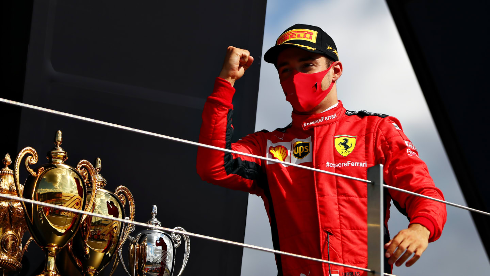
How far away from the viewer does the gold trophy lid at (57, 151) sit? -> 8.3 ft from the camera.
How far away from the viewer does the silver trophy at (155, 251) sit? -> 9.0 ft from the camera.
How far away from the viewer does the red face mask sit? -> 8.5 ft from the camera.
